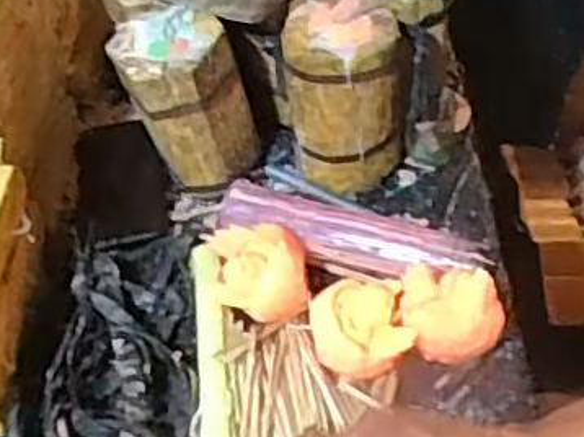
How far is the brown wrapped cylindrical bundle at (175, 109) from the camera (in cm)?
76.8
